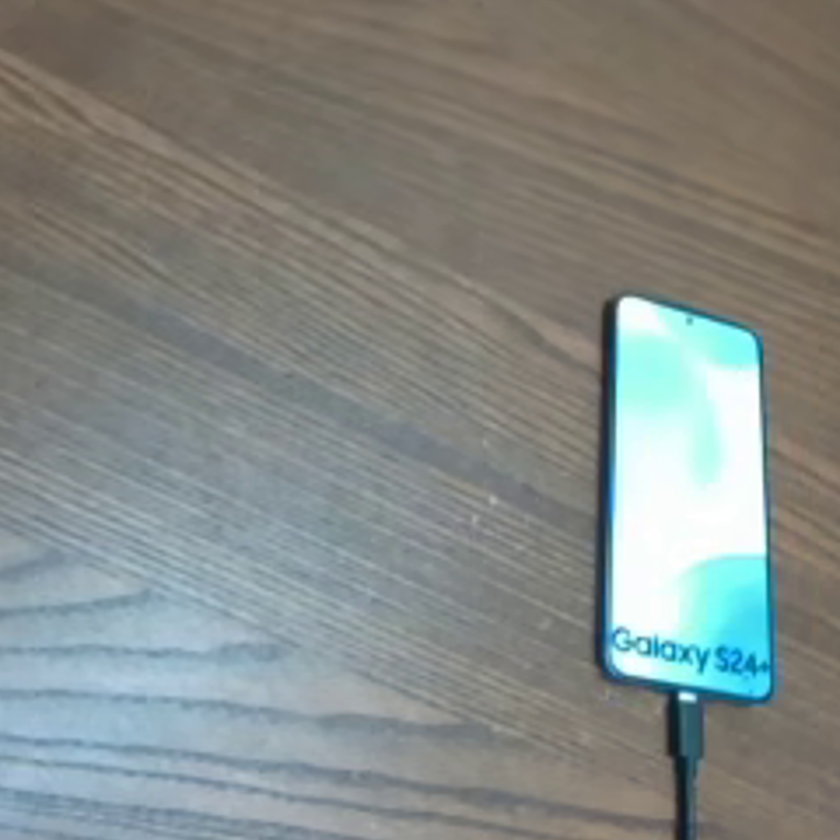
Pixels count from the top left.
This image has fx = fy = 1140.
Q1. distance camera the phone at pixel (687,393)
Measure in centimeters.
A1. 47.3

